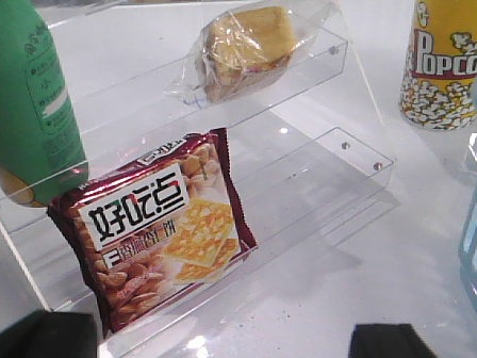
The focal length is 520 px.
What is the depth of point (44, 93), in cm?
32.7
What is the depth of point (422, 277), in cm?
45.2
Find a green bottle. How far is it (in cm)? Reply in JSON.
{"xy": [1, 61], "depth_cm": 30.2}
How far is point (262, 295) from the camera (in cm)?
44.5
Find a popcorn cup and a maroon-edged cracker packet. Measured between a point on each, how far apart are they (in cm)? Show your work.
Popcorn cup: pixel (454, 34), depth ≈ 50.2 cm
Maroon-edged cracker packet: pixel (155, 229), depth ≈ 38.3 cm
Difference in the image plane ≈ 32.6 cm
Depth difference = 50.2 − 38.3 = 11.9 cm
Straight-line distance = √(difference in the image plane² + depth difference²) = √(32.6² + 11.9²) = 34.7 cm
